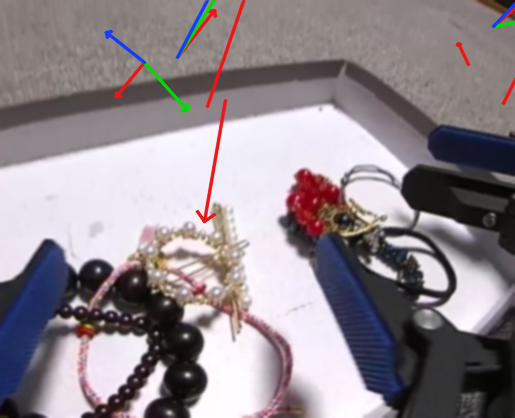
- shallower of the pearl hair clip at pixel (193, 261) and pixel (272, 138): the pearl hair clip at pixel (193, 261)
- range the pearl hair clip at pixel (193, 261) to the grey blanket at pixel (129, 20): 28.2 centimetres
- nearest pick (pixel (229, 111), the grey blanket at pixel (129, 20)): pixel (229, 111)
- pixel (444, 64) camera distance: 39.4 centimetres
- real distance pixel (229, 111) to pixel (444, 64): 30.2 centimetres
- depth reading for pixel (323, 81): 26.0 centimetres
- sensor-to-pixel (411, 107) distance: 23.1 centimetres
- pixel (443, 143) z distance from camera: 17.9 centimetres
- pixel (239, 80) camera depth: 22.4 centimetres
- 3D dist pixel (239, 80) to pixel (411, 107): 11.1 centimetres
